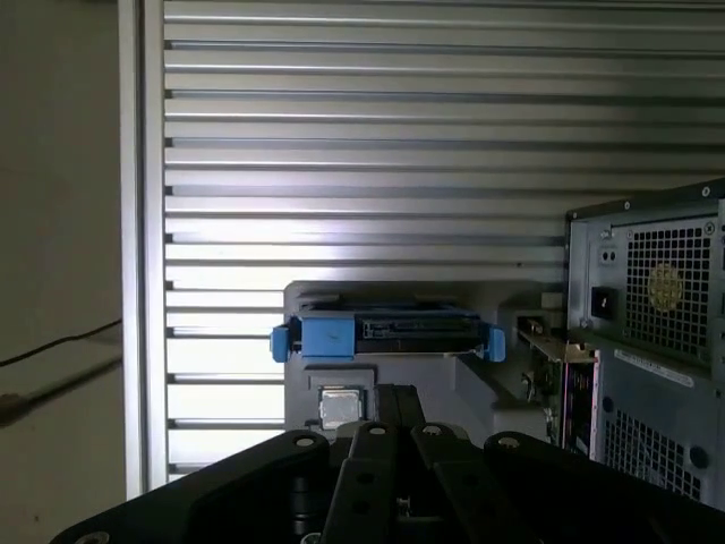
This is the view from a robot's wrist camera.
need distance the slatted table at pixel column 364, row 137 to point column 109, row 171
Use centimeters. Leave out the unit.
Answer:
106.9
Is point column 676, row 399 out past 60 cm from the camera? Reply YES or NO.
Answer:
NO
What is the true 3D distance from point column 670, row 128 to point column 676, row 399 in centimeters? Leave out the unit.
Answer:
24.8
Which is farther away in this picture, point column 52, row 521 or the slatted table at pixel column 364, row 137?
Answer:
point column 52, row 521
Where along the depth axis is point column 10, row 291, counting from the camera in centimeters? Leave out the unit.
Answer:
119.1
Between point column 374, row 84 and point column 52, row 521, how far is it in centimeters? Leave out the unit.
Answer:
146.7
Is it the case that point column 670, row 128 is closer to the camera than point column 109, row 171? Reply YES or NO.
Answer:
YES
